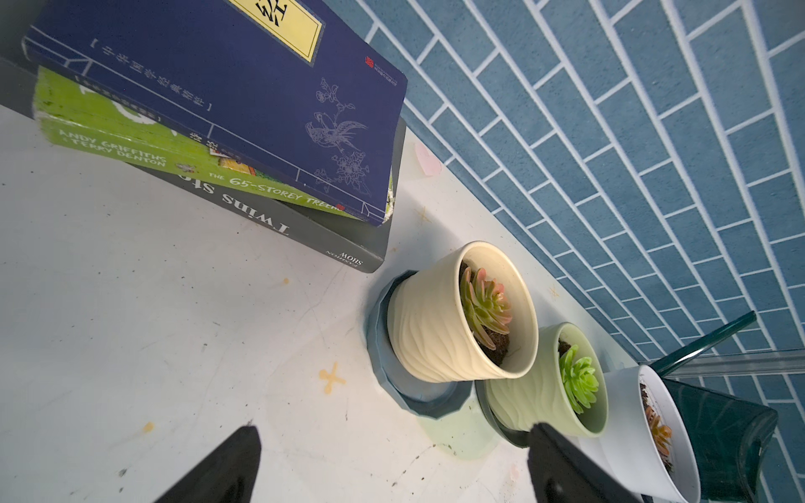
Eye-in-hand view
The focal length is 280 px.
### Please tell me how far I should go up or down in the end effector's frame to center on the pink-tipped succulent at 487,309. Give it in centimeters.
Go 4.2 centimeters down.

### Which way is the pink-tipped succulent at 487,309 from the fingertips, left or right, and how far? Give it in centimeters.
7.6 centimeters right or so.

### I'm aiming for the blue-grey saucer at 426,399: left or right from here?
That's right.

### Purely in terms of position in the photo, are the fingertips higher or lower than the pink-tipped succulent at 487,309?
The fingertips are lower in the photo.

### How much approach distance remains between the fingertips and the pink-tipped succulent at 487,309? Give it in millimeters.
Something like 126 millimeters.

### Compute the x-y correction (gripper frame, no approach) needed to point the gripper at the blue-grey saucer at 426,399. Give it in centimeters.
It's 3.1 centimeters right and 13.8 centimeters down in the gripper's frame.

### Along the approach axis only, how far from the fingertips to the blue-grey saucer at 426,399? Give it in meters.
It's 0.125 meters.

